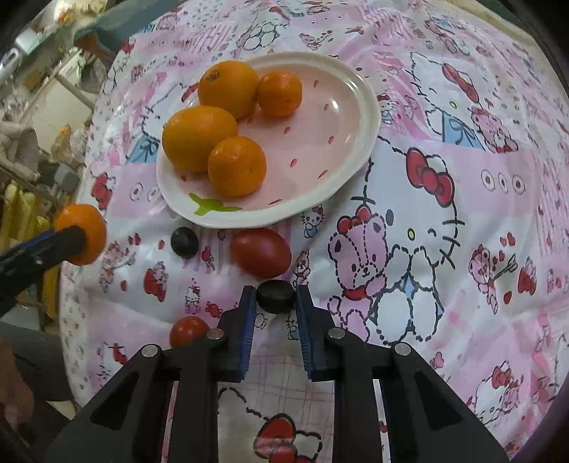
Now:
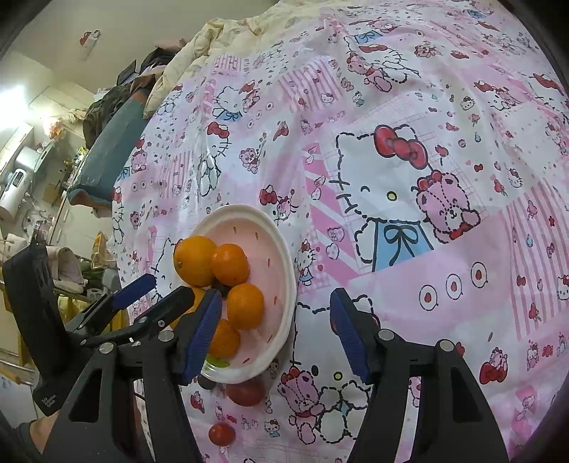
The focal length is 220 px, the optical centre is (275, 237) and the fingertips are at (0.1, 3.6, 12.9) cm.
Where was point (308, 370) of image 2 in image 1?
[382, 214]
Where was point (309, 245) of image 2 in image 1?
[389, 97]
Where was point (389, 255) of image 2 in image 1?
[455, 137]
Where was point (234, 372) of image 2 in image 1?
[252, 215]
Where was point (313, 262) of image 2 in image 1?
[393, 109]
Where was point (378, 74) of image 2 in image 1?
[449, 39]
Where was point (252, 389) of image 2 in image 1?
[278, 247]
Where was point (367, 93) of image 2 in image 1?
[438, 45]
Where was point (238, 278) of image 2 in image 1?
[291, 103]
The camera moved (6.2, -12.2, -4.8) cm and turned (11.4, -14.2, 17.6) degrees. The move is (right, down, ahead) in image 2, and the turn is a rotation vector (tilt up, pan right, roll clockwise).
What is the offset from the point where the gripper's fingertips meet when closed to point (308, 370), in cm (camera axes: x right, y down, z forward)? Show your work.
Match in image 1: (382, 214)
Lens distortion: too large to triangulate
Estimated depth ≈ 15.3 cm
Right of the camera ≈ 2.6 cm
Down from the camera ≈ 10.7 cm
From the fingertips = (right, down, depth) − fingertips = (2.6, 10.7, 15.3) − (0.1, 3.6, 12.9) = (2.5, 7.1, 2.4) cm
Between the fingers? no
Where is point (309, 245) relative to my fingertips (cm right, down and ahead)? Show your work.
Match in image 1: (389, 97)
Lens distortion: too large to triangulate
Estimated depth ≈ 18.4 cm
Right of the camera = (x − centre x) × depth / focal length = (309 − 275) × 18.4 / 220 = 2.8 cm
Down from the camera = (y − centre y) × depth / focal length = (245 − 237) × 18.4 / 220 = 0.7 cm
From the fingertips = (right, down, depth) − fingertips = (2.8, 0.7, 18.4) − (0.1, 3.6, 12.9) = (2.7, -2.9, 5.5) cm
Between the fingers? no
